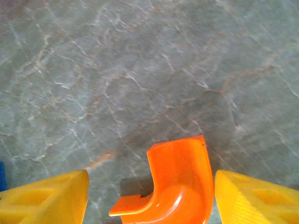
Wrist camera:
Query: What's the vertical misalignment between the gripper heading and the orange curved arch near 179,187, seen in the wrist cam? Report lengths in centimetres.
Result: 0.9 centimetres down.
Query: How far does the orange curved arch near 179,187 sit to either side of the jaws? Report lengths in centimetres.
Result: 1.5 centimetres to the right.
